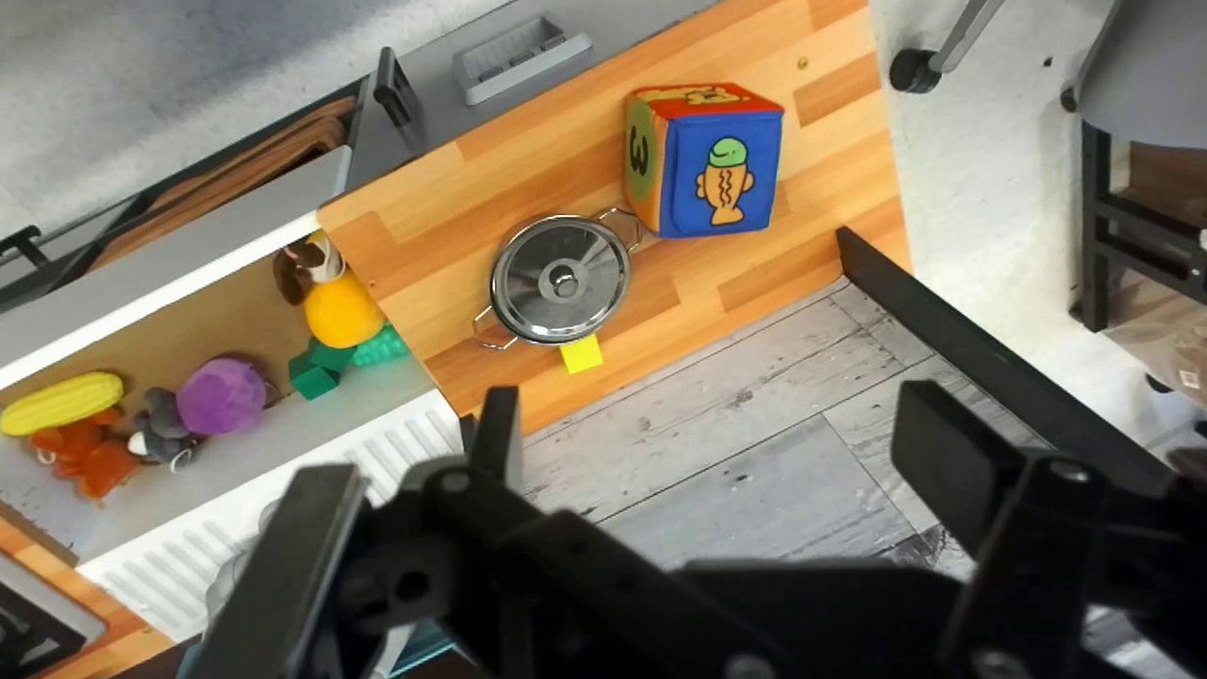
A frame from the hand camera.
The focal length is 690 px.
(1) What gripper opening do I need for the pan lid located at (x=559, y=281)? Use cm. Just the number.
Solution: 10.5
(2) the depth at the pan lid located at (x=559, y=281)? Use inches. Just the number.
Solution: 19.7
